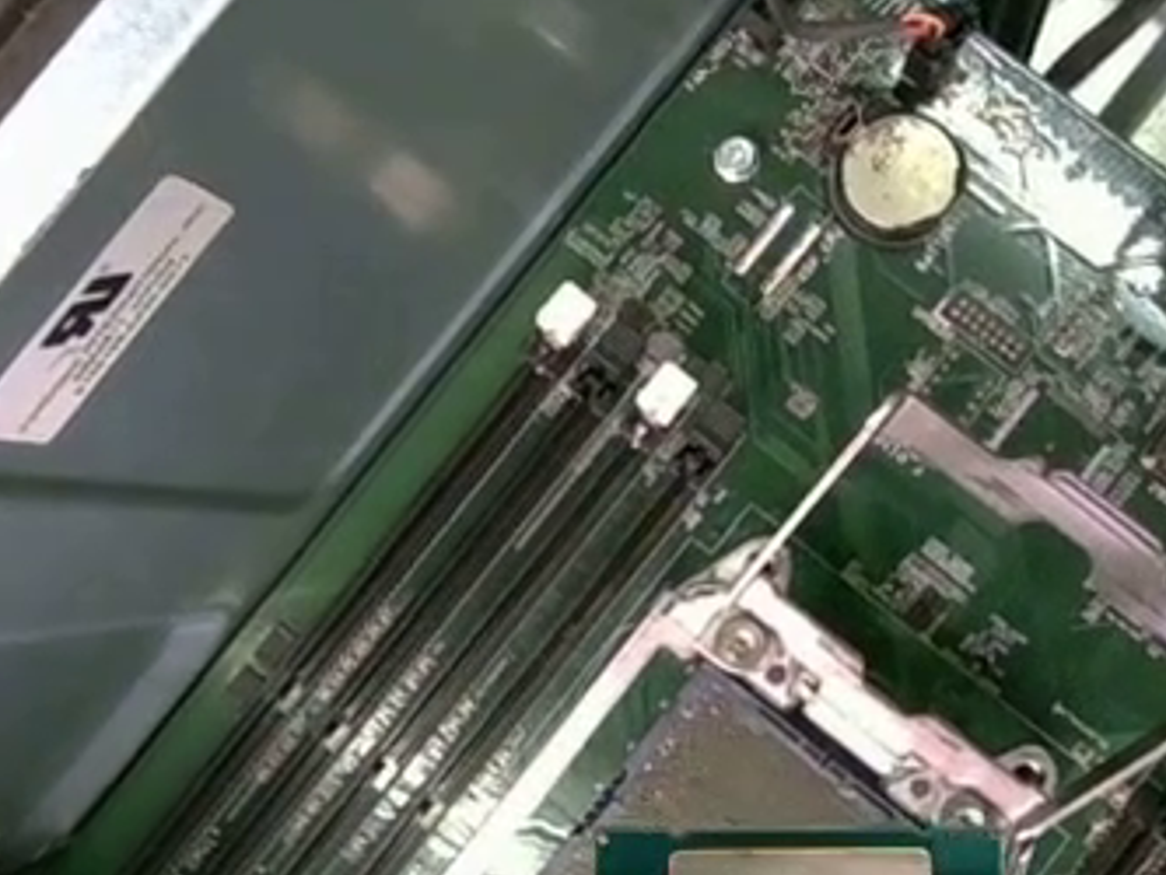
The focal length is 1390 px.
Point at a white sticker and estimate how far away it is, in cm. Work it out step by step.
Location: (180, 218)
Opposite edges: (0, 442), (201, 191)
Apparent span = √((201 − 0)² + (442 − 191)²) = 322 px
True span ≈ 3.0 cm
Distance = focal length × true span / apparent span = 1390 × 3.0 / 322 = 13.0 cm
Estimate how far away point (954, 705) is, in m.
0.230
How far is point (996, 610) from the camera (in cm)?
23.2
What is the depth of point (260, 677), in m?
0.235
